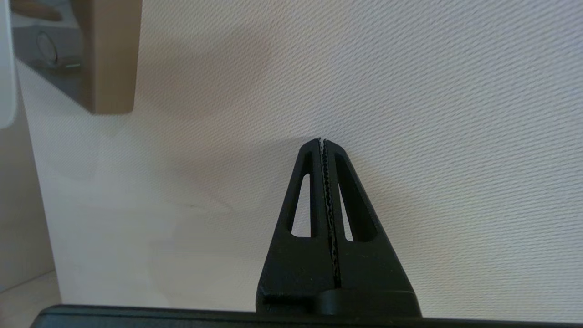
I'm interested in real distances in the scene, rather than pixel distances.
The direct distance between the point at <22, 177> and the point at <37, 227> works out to 16.7 cm.
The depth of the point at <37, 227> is 70.7 cm.
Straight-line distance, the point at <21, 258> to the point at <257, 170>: 84.9 cm.
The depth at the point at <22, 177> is 60.9 cm.
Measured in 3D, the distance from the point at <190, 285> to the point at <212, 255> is 5.4 cm.
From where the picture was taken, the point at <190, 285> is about 29.7 cm away.
